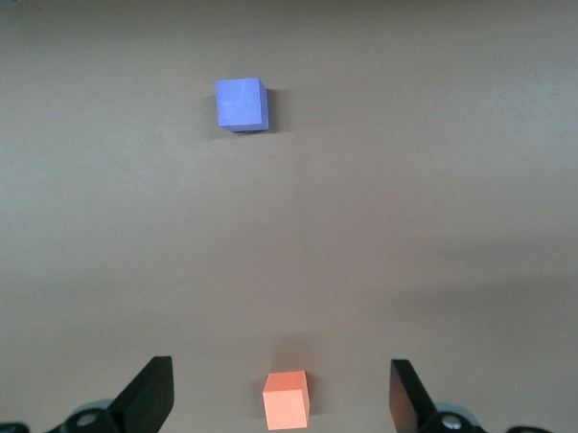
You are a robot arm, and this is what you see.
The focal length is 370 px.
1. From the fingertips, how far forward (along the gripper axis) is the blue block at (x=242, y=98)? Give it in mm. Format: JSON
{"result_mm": 360}
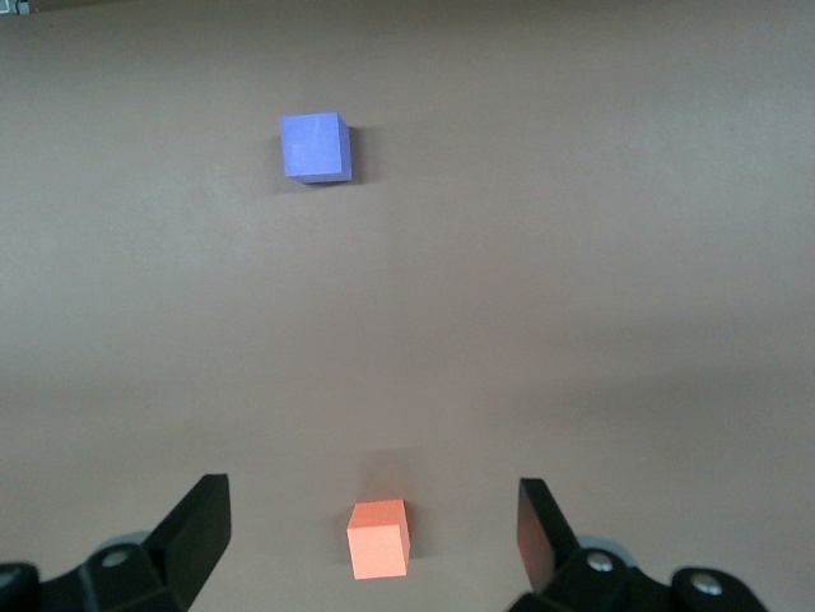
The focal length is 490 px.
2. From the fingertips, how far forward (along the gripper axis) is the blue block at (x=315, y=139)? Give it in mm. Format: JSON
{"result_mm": 363}
